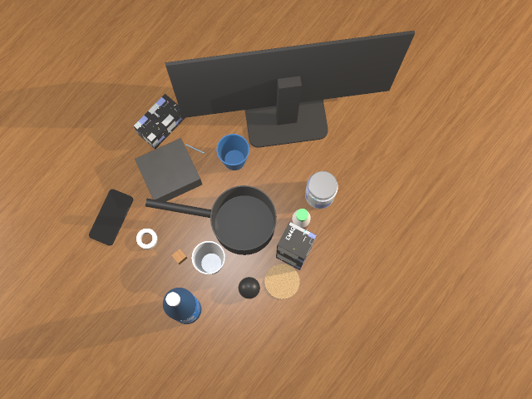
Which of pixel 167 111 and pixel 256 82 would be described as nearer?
pixel 256 82

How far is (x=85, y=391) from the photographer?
1.85 m

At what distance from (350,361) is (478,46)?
95.7 centimetres

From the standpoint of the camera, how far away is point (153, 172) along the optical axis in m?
1.92

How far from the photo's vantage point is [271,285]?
6.271ft

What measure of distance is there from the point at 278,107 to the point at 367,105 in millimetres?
298

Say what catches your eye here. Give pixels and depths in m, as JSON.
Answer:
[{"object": "box", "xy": [169, 171], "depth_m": 1.919}, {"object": "jar", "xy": [321, 189], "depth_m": 1.859}]

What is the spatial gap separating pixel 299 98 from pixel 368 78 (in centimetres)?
18.2

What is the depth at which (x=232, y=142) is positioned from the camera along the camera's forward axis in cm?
195.0

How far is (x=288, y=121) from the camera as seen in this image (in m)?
1.99

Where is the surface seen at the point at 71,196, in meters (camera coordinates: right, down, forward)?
(-0.526, -0.008, 1.969)

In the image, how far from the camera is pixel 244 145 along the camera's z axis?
6.327ft

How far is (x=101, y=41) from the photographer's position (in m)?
2.07

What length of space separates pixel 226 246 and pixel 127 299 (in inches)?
11.92

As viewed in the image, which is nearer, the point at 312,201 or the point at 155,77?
the point at 312,201

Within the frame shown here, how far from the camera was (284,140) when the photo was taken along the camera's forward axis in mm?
1995

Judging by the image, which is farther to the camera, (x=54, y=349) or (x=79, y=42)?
(x=79, y=42)

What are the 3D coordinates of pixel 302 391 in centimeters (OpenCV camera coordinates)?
(9.4, 49.1, 185.5)
